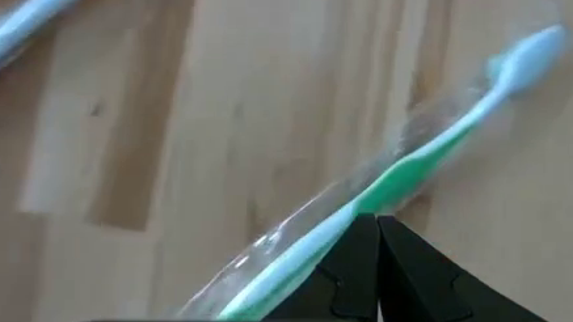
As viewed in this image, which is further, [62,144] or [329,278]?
[62,144]

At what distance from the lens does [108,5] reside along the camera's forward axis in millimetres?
161

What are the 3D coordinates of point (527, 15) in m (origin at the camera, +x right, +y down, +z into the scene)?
(0.101, -0.061, 0.167)

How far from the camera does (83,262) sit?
158 millimetres

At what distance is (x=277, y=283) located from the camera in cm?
15.8

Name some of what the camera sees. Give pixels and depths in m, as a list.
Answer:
- green-handled toothbrush (422, 157): 0.160 m

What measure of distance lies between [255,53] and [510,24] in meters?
0.105

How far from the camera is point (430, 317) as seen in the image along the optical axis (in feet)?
0.192

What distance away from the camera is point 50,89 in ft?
0.524

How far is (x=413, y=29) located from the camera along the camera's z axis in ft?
0.542

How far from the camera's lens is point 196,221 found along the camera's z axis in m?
0.160

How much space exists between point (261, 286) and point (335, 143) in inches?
2.36

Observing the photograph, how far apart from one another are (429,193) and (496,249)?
0.036 metres

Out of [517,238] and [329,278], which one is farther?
[517,238]

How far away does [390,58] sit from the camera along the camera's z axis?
16.4cm

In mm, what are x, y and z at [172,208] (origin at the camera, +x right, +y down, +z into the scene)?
(-41, 17, 159)

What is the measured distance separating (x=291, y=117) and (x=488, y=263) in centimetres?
9.8
